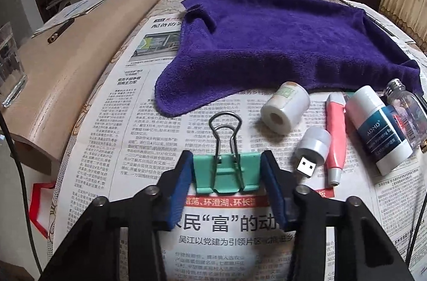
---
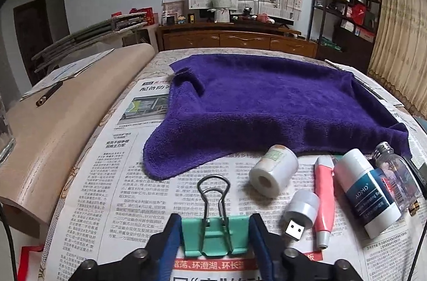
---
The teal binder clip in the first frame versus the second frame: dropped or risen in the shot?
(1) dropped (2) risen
(2)
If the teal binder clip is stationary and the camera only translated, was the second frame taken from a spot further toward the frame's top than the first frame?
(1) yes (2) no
(1)
